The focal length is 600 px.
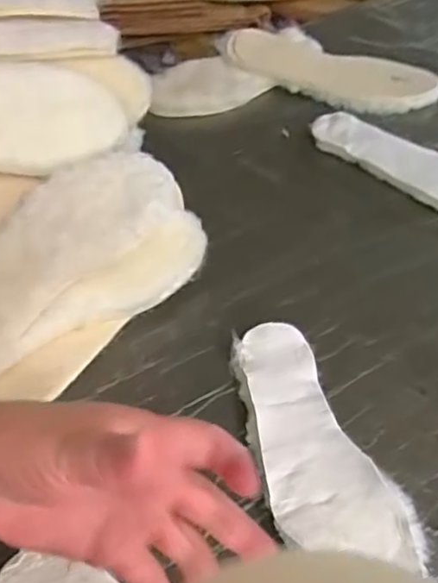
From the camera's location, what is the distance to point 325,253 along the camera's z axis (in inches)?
26.05

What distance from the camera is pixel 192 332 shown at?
0.584m

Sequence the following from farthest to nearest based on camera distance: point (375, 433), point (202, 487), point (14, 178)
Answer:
1. point (14, 178)
2. point (375, 433)
3. point (202, 487)

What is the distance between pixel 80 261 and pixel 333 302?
253mm

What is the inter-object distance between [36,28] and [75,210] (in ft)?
0.646

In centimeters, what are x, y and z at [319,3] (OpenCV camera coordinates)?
(16.1, -45.5, 101.9)

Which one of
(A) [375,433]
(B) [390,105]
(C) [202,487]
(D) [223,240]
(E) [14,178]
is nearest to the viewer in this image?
(C) [202,487]

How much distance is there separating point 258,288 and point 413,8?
63.2cm

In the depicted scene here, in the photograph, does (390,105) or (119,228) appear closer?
(119,228)

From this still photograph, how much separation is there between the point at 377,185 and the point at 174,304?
301 mm

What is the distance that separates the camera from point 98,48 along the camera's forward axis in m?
0.647

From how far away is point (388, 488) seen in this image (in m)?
0.452

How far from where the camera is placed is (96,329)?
563 mm

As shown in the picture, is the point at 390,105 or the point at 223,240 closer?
the point at 223,240

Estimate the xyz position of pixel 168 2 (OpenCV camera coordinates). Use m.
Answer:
(-0.073, -0.418, 0.938)

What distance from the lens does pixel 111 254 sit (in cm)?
55.1

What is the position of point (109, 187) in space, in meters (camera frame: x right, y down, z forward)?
(-0.101, -0.095, 0.579)

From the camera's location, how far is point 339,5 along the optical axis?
1.021 metres

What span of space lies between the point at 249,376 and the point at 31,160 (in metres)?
0.284

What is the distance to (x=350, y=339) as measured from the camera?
58.6 cm

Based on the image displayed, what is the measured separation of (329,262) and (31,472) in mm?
473

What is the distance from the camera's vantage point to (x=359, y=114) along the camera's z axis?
0.826 metres
